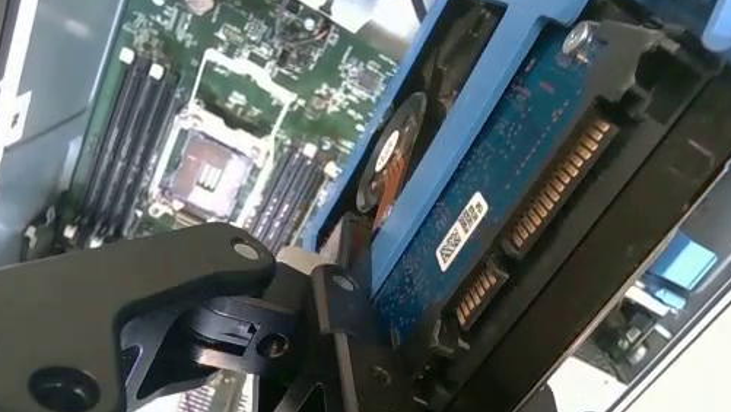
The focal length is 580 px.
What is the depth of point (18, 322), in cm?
7.0
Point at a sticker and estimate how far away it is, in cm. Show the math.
Pixel: (473, 211)
Edge pixels: (439, 261), (484, 198)
Apparent span = √((484 - 439)² + (261 - 198)²) = 77 px
Physical span ≈ 1.5 cm
Depth = focal length × physical span / apparent span = 580 × 1.5 / 77 = 11.3 cm
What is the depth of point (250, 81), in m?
0.42
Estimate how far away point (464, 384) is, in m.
0.10
